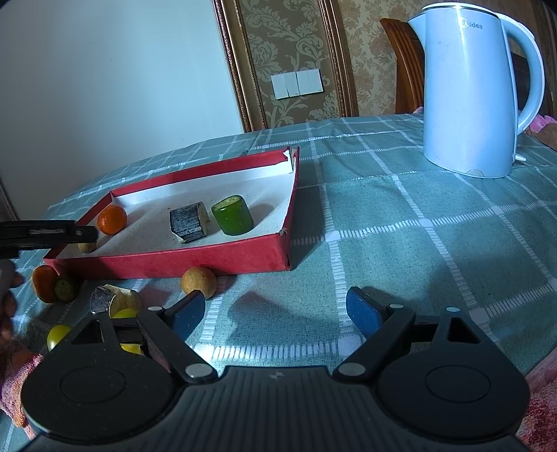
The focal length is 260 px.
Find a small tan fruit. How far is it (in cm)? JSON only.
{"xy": [198, 278], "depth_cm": 17.6}
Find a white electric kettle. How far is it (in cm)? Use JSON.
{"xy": [472, 121], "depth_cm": 22.7}
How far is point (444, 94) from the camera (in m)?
0.24
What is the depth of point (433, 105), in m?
0.27
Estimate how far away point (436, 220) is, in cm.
20.6
